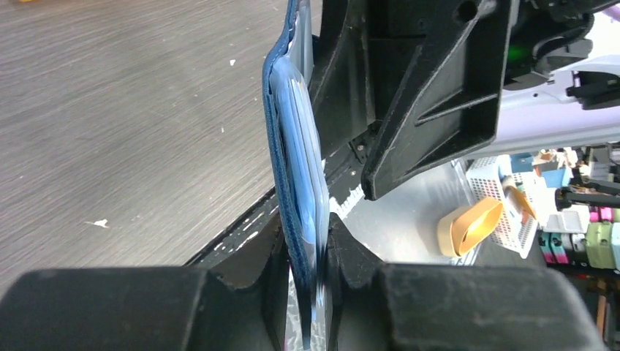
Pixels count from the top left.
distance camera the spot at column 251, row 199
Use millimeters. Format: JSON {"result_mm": 470}
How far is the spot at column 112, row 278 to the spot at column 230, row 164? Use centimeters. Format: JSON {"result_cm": 43.1}
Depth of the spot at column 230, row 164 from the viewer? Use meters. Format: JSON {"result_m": 0.453}
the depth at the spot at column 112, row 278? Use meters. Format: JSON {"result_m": 0.034}
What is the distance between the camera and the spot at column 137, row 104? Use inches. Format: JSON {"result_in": 14.9}
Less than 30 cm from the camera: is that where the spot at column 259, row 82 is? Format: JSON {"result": false}
